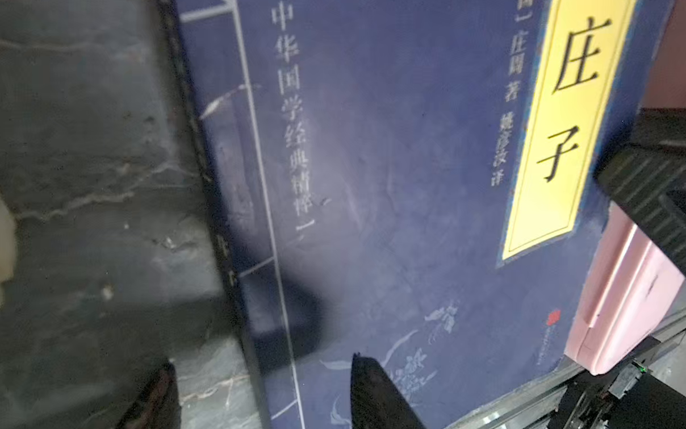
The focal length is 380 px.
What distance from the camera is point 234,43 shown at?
0.060 m

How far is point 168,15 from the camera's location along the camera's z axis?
2.20 inches

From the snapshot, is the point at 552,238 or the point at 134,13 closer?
the point at 134,13

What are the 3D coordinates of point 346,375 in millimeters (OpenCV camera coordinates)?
(0, 45, 123)

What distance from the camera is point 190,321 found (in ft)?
0.292

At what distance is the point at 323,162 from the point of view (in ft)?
0.268

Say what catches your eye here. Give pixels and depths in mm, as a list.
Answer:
- yellow label [586,80]: 117 mm

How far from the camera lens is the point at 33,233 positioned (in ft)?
0.192

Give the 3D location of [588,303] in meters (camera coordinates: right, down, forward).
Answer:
(0.121, 0.040, 0.229)

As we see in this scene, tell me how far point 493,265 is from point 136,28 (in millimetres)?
123

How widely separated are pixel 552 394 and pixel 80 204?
354 mm

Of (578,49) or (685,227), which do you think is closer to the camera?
(578,49)

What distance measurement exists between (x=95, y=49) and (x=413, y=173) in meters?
0.074

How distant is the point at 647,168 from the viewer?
0.132m

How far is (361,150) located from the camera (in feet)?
0.282

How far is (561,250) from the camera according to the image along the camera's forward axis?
156 millimetres

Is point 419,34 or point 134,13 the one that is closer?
point 134,13

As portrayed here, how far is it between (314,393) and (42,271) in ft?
0.267
